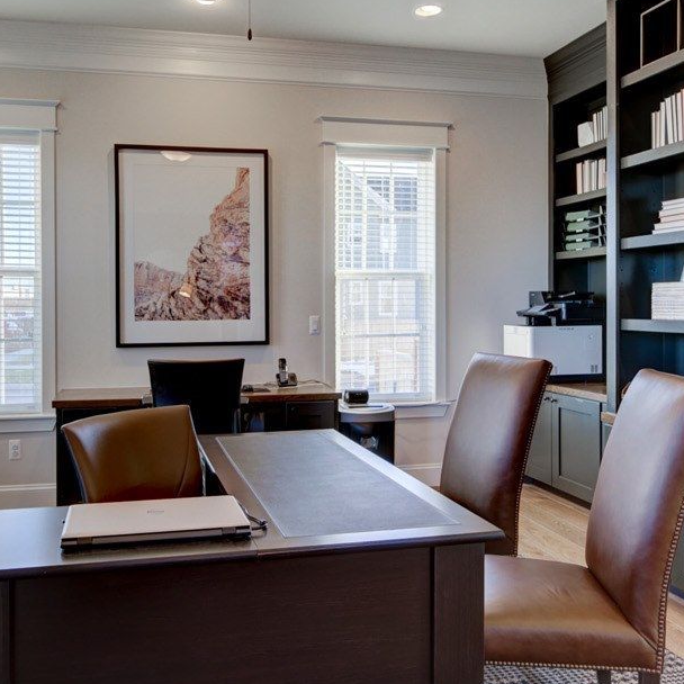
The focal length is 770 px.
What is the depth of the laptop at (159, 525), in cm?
158.2
